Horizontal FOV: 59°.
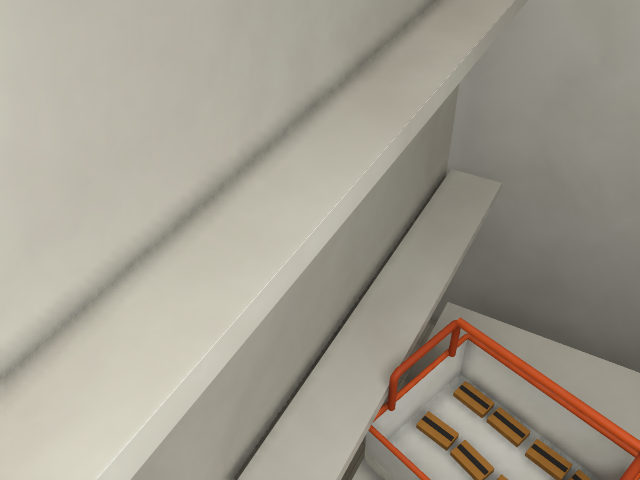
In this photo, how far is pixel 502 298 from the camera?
8.049ft

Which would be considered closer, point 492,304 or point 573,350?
point 573,350

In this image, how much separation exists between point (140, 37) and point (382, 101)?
0.503 metres

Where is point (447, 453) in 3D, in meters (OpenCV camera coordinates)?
(0.333, 0.558, 1.487)

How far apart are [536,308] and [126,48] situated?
216.3 centimetres

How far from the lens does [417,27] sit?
126.1 centimetres

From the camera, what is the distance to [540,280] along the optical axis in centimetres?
229.2

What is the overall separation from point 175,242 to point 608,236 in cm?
176.3

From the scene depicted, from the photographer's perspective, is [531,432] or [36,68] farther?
[531,432]

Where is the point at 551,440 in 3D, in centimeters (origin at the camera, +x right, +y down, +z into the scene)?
(60.6, 52.5, 149.1)

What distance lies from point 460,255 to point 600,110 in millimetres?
657

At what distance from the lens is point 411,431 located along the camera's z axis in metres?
1.537

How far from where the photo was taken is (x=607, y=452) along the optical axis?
1353 mm

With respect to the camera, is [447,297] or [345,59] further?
[447,297]

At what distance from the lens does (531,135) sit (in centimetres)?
194.3

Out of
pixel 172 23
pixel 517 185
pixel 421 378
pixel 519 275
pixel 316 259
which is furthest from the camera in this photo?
pixel 519 275

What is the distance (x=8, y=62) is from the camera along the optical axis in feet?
1.624

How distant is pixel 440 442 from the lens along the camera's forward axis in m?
1.491

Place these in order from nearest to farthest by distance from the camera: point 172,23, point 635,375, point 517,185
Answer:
point 172,23, point 635,375, point 517,185

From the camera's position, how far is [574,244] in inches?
83.20

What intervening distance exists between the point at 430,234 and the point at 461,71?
67.5 cm

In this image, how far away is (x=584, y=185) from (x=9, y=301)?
1.860 metres

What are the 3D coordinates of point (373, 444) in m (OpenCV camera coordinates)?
(0.130, 0.498, 1.386)
